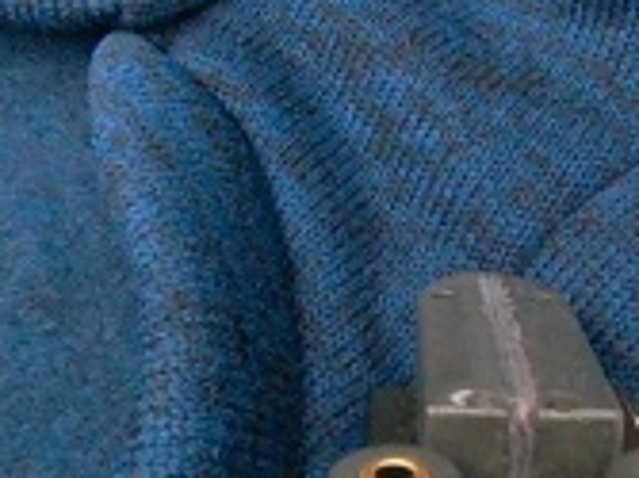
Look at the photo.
<question>Distance of the point at column 549, row 403 from the lens?</question>
<answer>0.07 metres</answer>
<question>Is the point at column 254, row 311 less than 0.13 metres from the camera?</question>
<answer>yes</answer>
<question>Which is farther away in this picture, the point at column 614, row 277 or the point at column 480, row 47?</question>
<answer>the point at column 480, row 47</answer>
<question>Could you estimate how far the point at column 594, row 441 is from the camera?</question>
<answer>0.07 metres</answer>
